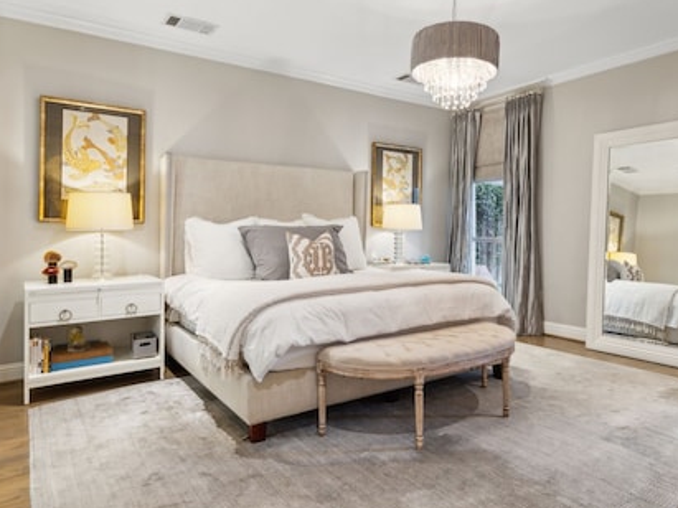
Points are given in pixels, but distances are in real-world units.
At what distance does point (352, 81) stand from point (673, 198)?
321 centimetres

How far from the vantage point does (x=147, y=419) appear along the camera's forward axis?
9.59 ft

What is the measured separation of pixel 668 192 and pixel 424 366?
2.98 m

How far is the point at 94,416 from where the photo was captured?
3.00 metres

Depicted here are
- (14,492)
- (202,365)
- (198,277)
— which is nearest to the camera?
(14,492)

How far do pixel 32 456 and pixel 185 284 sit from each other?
1404 mm

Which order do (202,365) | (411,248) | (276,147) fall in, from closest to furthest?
(202,365)
(276,147)
(411,248)

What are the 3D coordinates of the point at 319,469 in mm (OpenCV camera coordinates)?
(-81, 972, 2311)

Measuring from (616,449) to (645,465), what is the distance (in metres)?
0.17

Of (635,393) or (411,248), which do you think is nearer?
(635,393)

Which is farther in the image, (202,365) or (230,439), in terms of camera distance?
(202,365)

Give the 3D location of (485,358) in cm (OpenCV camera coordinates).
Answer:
(83, 58, 274)

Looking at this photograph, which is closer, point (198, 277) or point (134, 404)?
point (134, 404)

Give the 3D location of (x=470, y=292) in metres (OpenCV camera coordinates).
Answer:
(0.90, 0.26, 3.29)

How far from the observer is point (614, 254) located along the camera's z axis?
434 cm

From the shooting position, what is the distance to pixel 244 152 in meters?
4.57

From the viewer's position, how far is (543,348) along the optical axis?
4448 mm

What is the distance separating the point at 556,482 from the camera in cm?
215

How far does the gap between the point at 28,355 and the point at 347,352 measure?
2107 mm

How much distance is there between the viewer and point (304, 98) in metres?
4.88

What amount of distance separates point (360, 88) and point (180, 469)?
161 inches

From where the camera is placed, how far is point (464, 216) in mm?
5753

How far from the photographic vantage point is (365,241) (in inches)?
209
